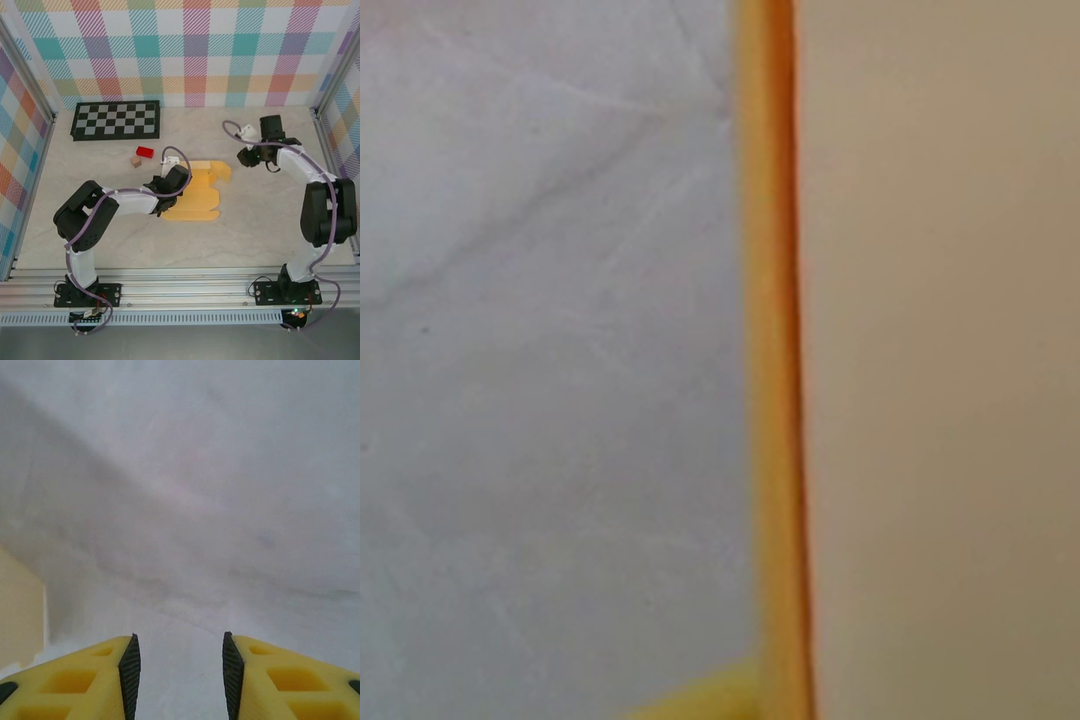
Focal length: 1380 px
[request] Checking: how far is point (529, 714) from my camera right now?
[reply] 5.9 in.
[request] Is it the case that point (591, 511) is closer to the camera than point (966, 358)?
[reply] Nope.
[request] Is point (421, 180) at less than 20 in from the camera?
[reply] Yep.
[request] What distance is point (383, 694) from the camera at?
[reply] 6.1 in.
